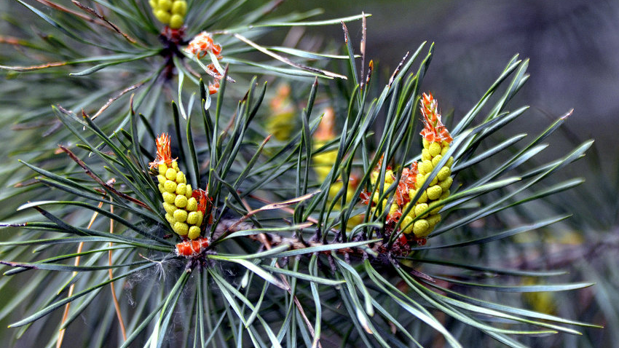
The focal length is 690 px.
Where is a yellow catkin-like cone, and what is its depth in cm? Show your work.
Position in the image: (424, 169)
Edges: (421, 236), (432, 97)
Size in pixels = √((432 − 421)² + (236 − 97)²) = 139 px
Real size ≈ 2.7 cm
Depth = focal length × real size ÷ size in pixels = 690 × 2.7 ÷ 139 = 13.4 cm
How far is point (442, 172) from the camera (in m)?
0.133
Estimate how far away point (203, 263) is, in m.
0.142
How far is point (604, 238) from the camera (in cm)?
22.1
